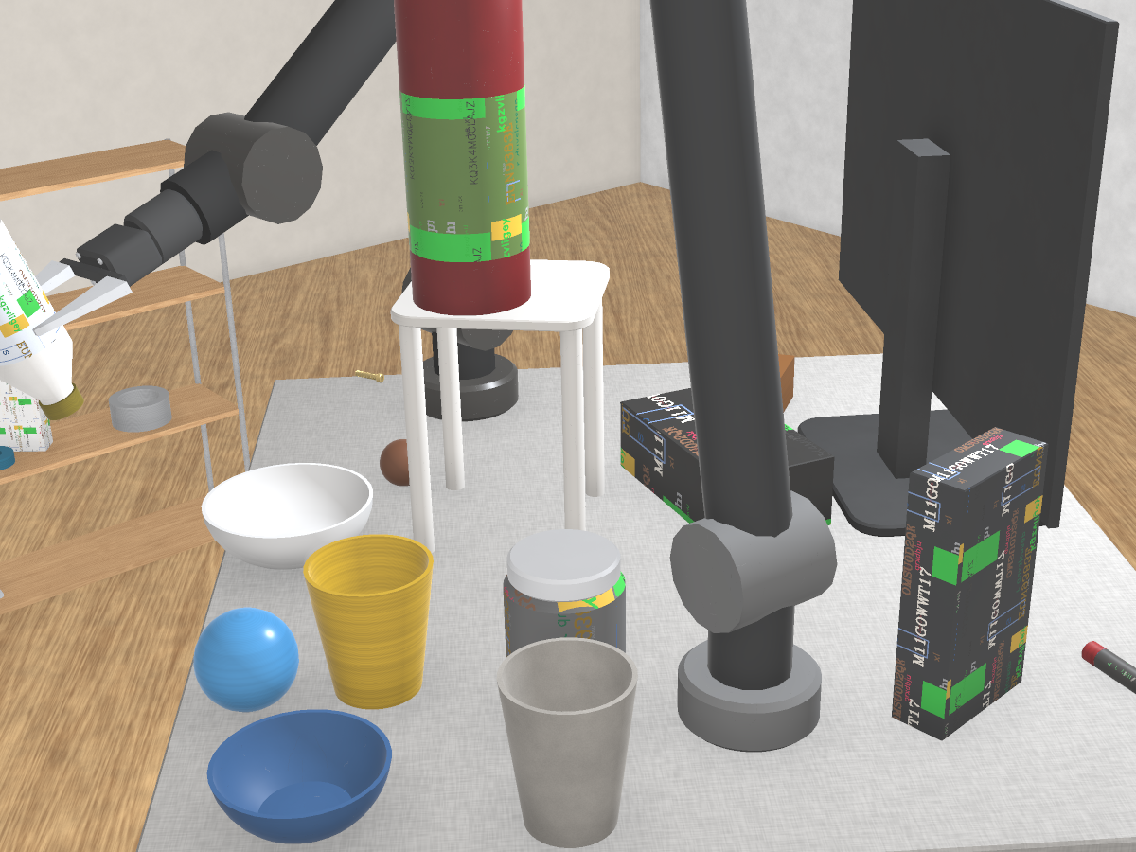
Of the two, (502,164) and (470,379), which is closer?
(502,164)

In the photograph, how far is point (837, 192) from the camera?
15.452 feet

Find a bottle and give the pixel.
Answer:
(27,350)

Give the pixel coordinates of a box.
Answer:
(967,579)

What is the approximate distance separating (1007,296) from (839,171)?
12.161 ft

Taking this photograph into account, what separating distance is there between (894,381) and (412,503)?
16.00 inches

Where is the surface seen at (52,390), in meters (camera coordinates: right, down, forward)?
(-0.379, -0.026, 1.134)

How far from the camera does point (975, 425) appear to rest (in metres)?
1.154

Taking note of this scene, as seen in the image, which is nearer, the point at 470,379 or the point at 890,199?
the point at 890,199

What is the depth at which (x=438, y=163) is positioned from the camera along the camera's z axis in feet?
3.493

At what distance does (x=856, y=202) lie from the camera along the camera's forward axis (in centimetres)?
143.7

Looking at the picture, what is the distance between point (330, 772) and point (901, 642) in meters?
0.357

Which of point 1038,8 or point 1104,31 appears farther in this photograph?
point 1038,8

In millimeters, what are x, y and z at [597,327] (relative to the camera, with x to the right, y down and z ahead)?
(24, -78, 1220)

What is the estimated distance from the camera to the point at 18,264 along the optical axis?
1.090 m

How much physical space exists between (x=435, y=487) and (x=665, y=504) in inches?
7.68

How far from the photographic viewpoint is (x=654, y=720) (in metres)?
0.981

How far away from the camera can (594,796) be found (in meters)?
0.853

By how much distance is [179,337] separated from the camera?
13.245 ft
